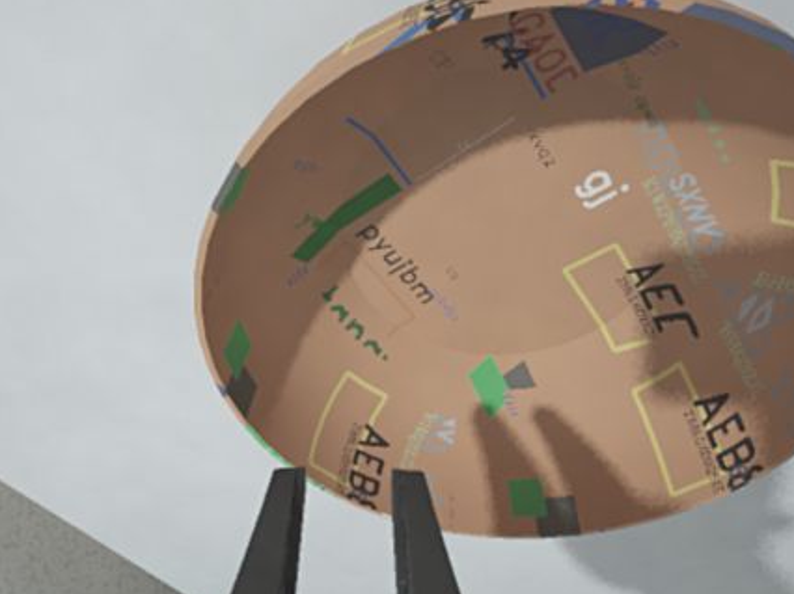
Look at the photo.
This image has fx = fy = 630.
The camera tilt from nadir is 38°.
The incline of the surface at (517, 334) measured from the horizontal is 0°.
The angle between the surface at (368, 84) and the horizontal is 48°.
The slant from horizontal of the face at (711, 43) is 60°.
